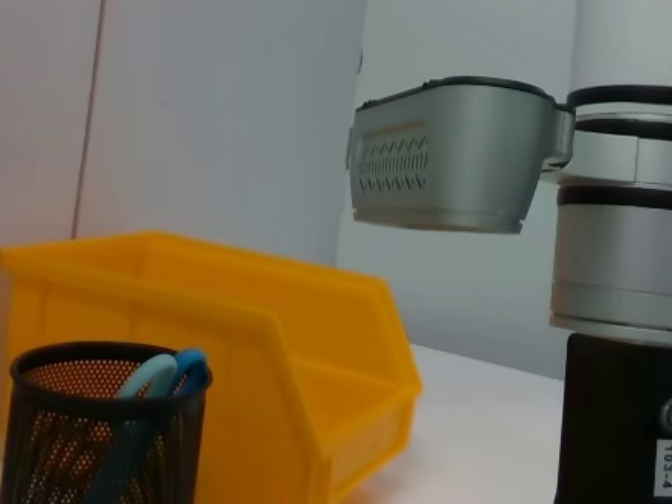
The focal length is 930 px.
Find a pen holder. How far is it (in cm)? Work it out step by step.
Pixel: (107, 430)
Endpoints: (6, 422), (201, 422)
Size in pixels = 201 - 6 = 195 px
Real size ≈ 7.7 cm
Depth = focal length × real size / size in pixels = 930 × 7.7 / 195 = 36.7 cm
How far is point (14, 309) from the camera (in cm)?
53.3
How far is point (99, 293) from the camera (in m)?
0.505
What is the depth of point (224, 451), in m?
0.474
